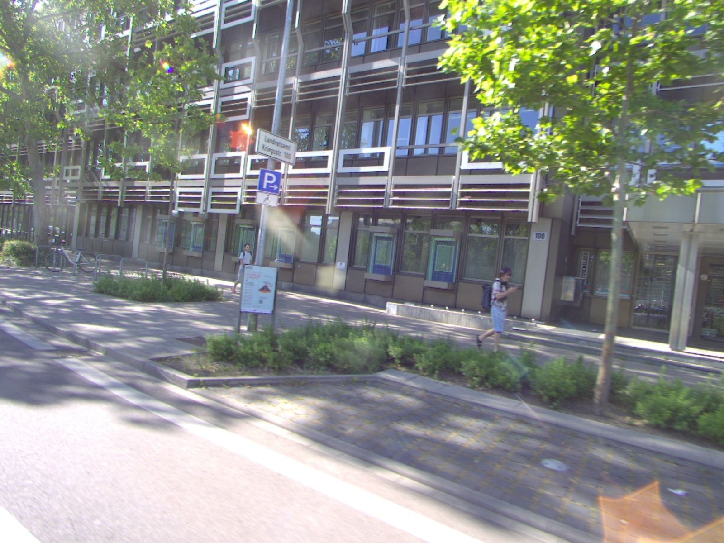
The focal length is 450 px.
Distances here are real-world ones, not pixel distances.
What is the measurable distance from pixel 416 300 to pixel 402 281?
898 mm

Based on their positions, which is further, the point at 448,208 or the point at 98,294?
the point at 448,208

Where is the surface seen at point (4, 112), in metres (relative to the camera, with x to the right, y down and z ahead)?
(-20.04, -8.59, 26.28)

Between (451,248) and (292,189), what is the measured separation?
24.3ft

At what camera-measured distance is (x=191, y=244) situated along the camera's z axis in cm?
2333

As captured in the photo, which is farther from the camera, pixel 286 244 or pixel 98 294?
pixel 286 244

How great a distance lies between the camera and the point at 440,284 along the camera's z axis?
14.8 m

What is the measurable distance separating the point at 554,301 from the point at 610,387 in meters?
8.30

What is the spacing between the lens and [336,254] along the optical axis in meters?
17.9

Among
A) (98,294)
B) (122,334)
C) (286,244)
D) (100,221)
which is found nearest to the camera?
(122,334)

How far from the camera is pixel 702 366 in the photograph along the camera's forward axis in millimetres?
9004

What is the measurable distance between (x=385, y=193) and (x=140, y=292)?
26.9 feet

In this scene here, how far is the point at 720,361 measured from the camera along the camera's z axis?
8864 millimetres

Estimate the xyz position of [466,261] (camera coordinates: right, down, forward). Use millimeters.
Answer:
(3562, -316, 14982)

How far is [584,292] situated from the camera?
1549cm

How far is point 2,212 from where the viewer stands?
148 feet

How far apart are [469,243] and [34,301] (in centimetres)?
1450

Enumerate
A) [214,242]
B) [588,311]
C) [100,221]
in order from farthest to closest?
[100,221], [214,242], [588,311]

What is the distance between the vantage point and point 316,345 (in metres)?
7.06

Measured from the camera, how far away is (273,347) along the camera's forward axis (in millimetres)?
7181

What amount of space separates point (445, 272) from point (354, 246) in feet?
13.6

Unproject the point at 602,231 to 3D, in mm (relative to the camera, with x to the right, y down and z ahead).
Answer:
(8111, -1285, 14717)

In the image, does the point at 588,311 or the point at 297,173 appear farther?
the point at 297,173
